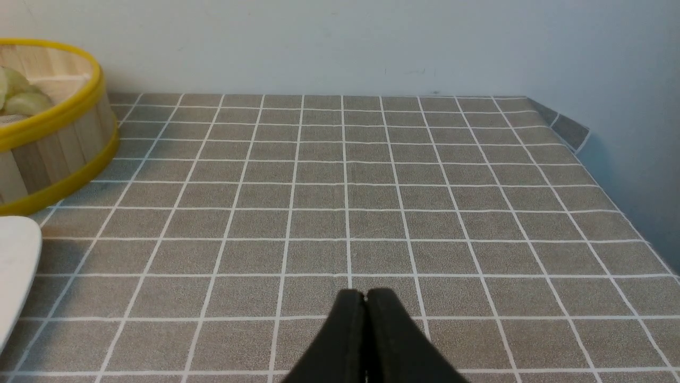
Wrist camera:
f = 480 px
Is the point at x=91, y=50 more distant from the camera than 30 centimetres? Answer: yes
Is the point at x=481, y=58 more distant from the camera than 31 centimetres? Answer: yes
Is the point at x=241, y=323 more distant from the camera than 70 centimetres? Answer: no
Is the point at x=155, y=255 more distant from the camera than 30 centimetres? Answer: yes
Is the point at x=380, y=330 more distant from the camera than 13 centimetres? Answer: no
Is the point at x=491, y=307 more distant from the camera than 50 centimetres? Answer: no
